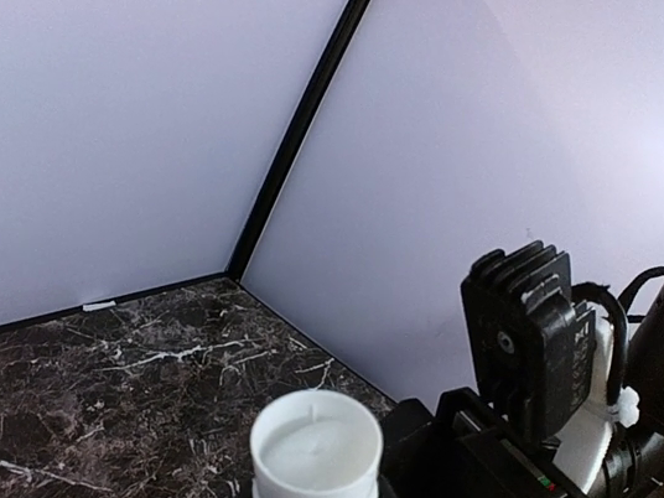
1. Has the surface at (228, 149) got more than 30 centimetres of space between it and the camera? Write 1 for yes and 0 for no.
1
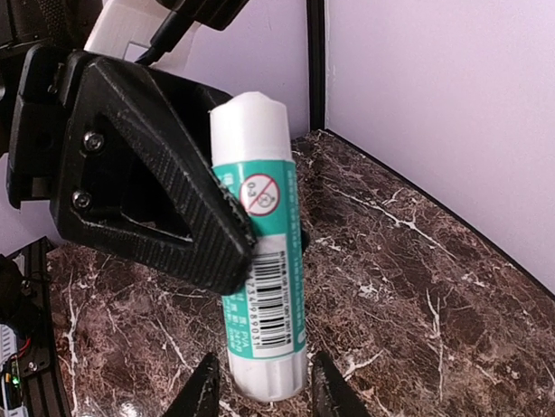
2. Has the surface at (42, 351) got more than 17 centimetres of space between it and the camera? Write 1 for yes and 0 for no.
1
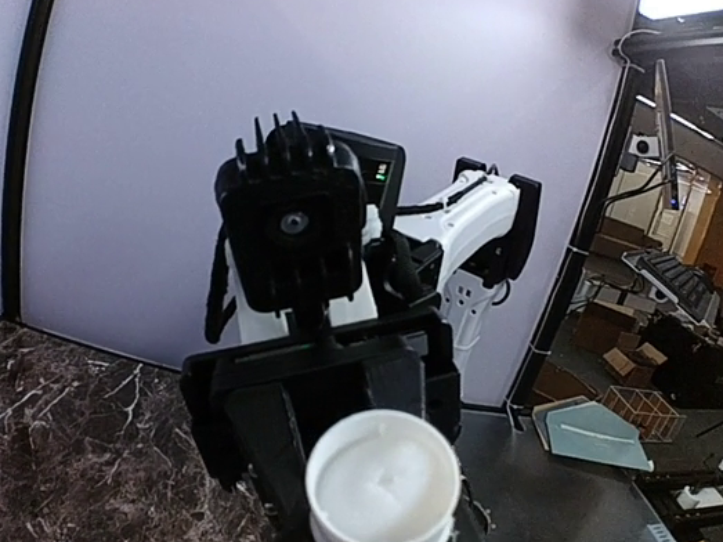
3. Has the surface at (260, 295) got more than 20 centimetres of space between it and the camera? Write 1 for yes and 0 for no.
0
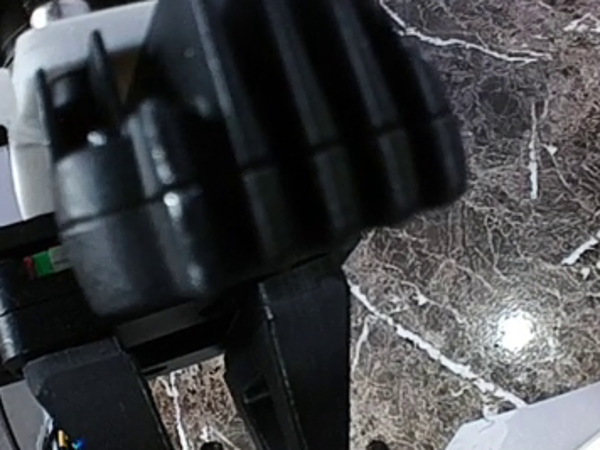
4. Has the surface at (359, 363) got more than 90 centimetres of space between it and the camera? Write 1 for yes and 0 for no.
0
